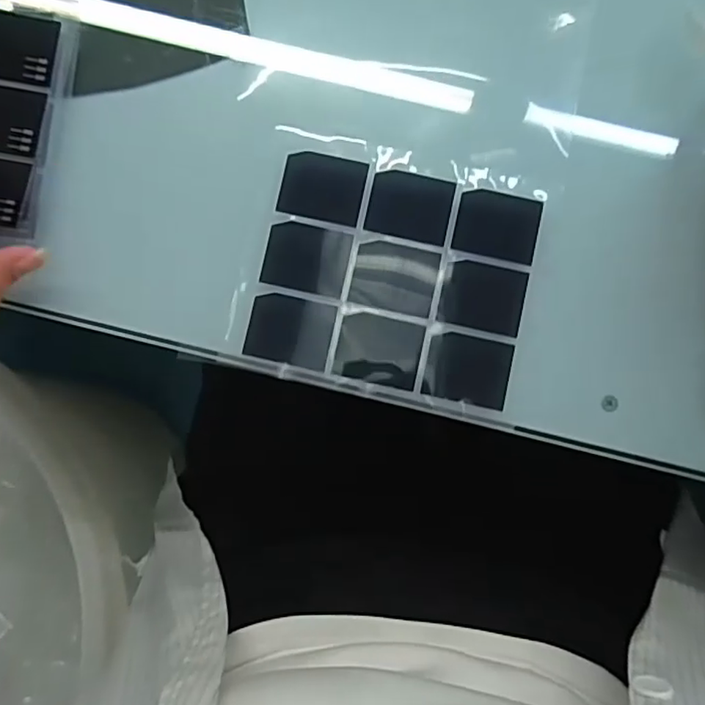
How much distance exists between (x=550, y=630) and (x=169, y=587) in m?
0.27

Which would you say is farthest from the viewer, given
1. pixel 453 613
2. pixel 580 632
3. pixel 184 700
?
pixel 453 613

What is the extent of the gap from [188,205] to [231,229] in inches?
0.95

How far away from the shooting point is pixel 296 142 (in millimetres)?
276

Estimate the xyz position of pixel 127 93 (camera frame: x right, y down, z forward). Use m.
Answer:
(-0.111, -0.127, 0.275)

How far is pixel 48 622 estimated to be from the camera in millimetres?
573

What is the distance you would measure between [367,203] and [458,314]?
7.0 cm

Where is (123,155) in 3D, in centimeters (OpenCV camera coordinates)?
(-11.3, -9.7, 27.7)

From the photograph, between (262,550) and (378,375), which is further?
(262,550)

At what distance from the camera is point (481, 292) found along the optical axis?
0.911 ft

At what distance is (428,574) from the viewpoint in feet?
1.51

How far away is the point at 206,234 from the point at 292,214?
0.04 m

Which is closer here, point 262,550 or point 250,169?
point 250,169

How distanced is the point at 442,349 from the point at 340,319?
5.1cm

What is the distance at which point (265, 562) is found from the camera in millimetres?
463

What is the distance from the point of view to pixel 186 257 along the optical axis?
278 millimetres

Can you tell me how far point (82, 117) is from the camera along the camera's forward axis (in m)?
0.28

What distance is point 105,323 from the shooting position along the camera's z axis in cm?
27.1

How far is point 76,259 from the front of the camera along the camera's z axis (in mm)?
272

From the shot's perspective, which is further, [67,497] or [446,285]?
[67,497]

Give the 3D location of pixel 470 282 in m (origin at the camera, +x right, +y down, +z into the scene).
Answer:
(0.056, -0.035, 0.278)

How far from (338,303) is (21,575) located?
1.581 feet

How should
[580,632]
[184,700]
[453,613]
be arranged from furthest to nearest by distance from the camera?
[453,613], [580,632], [184,700]
